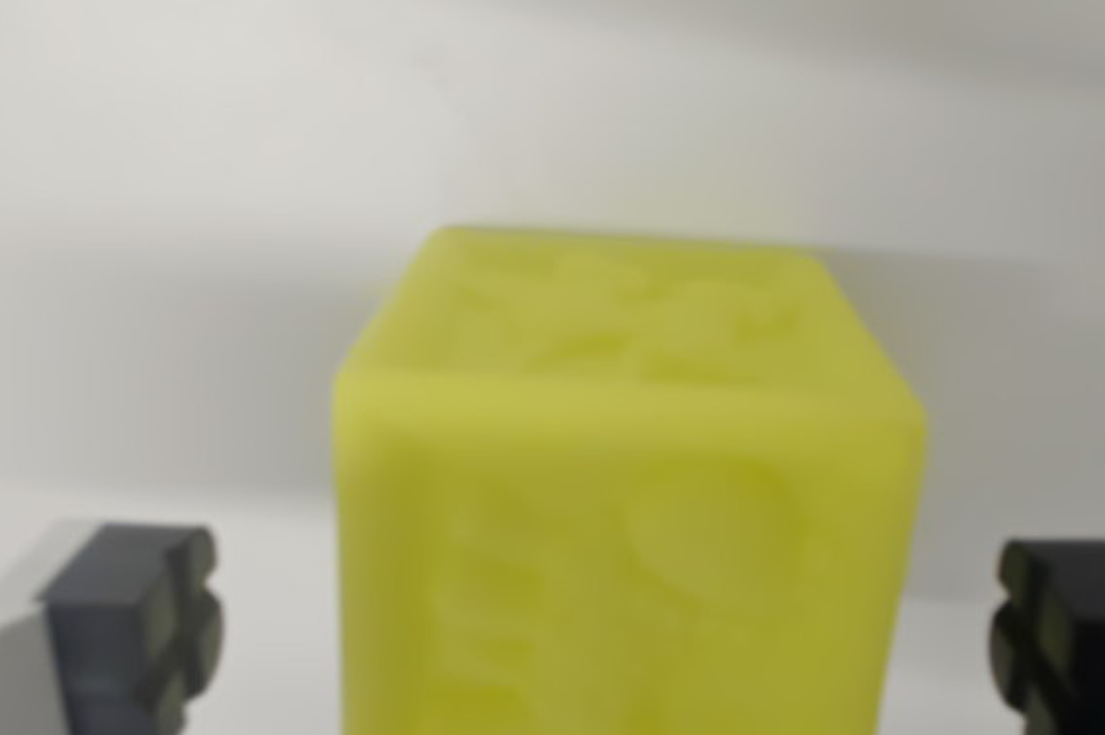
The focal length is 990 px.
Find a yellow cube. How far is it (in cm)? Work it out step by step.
Position in the image: (628, 460)
Opposite edges: (339, 496), (916, 496)
Apparent size = 916 - 339 = 577 px
Physical size ~ 5.3 cm
Depth = focal length * physical size / apparent size = 990 * 5.3 / 577 = 9.1 cm
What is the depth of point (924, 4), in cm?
12.7
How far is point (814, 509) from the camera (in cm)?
9.1
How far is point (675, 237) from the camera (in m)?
0.135
